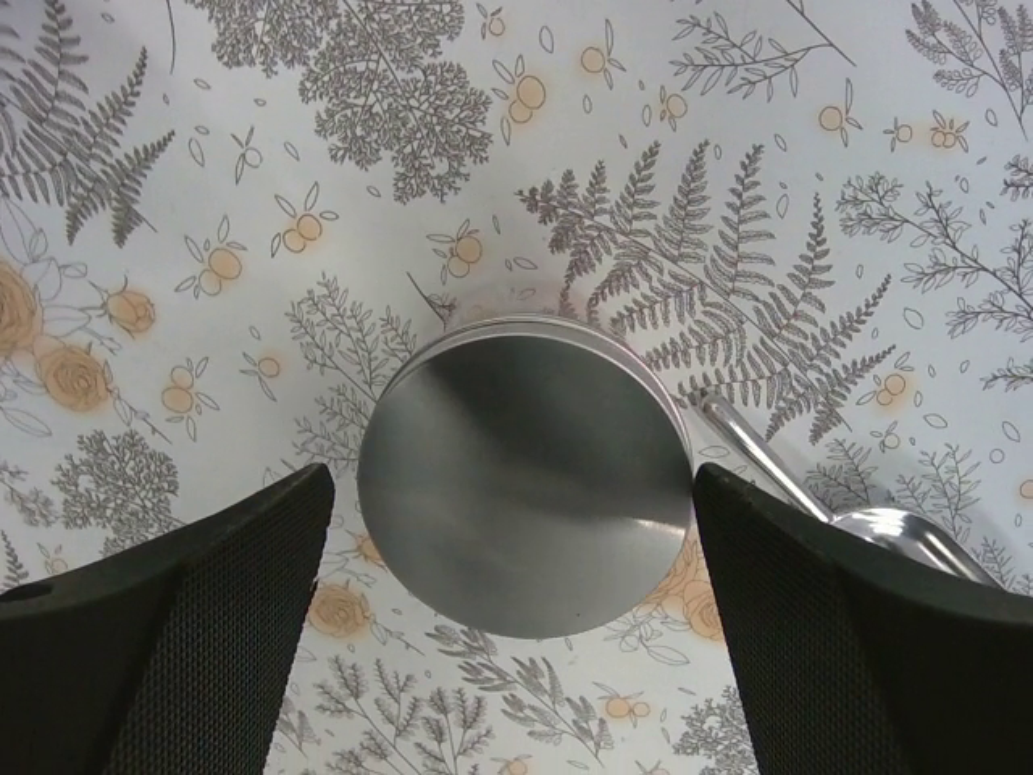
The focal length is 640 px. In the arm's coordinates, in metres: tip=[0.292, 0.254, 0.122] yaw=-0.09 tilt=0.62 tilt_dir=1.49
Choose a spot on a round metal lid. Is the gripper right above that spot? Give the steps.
Round metal lid: at (525, 467)
Spot straight below the gripper: (511, 470)
Error right in the picture ≈ 0.004 m
Error up in the picture ≈ 0.000 m
Picture right, in the arm's axes = (cos(yaw), sin(yaw)) = (cos(-0.09), sin(-0.09)) = (0.996, -0.090)
Picture up, in the arm's axes = (-sin(yaw), cos(yaw)) = (0.090, 0.996)
Move = error right · picture right + error up · picture up = 0.004 · (0.996, -0.090) + 0.000 · (0.090, 0.996) = (0.004, 0.000) m
New position = tip + move = (0.292, 0.254) + (0.004, 0.000) = (0.296, 0.254) m
Distance to move = √(0.004² + 0.000²) = 0.004 m
Lined up (within 0.02 m)? 0.004 < 0.02, so yes
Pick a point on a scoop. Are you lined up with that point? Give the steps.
Scoop: at (901, 532)
Spot straight below the gripper: (511, 470)
Error right in the picture ≈ 0.147 m
Error up in the picture ≈ -0.055 m
Picture right, in the arm's axes = (cos(yaw), sin(yaw)) = (cos(-0.09), sin(-0.09)) = (0.996, -0.090)
Picture up, in the arm's axes = (-sin(yaw), cos(yaw)) = (0.090, 0.996)
Move = error right · picture right + error up · picture up = 0.147 · (0.996, -0.090) + (-0.055) · (0.090, 0.996) = (0.141, -0.068) m
New position = tip + move = (0.292, 0.254) + (0.141, -0.068) = (0.433, 0.186) m
Distance to move = √(0.141² + (-0.068)²) = 0.157 m
Lined up (within 0.02 m)? 0.157 ≥ 0.02, so no
